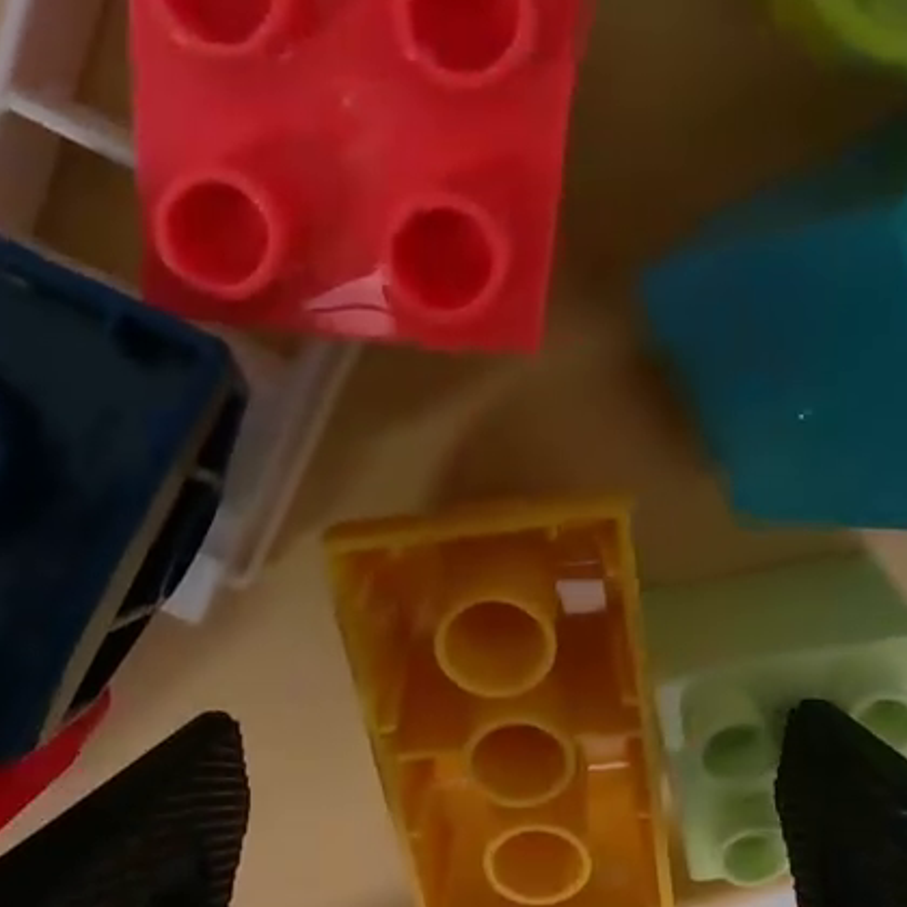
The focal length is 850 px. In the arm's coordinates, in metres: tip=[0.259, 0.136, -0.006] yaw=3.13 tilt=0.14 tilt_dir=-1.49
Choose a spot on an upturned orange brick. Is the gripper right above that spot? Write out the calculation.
Upturned orange brick: at (519, 763)
Going straight down, the gripper lands at: (515, 754)
Gap right in the image ≈ 0.001 m
Gap up in the image ≈ 0.003 m
Image right, in the arm's axes = (cos(yaw), sin(yaw)) = (cos(3.13), sin(3.13)) = (-1.000, 0.012)
Image up, in the arm's axes = (-sin(yaw), cos(yaw)) = (-0.012, -1.000)
Move = gap right · image right + gap up · image up = 0.001 · (-1.000, 0.012) + 0.003 · (-0.012, -1.000) = (-0.001, -0.003) m
New position = tip + move = (0.259, 0.136) + (-0.001, -0.003) = (0.258, 0.133) m
Length of the move = √((-0.001)² + (-0.003)²) = 0.003 m
Lined up (within 0.02 m)? 0.003 < 0.02, so yes
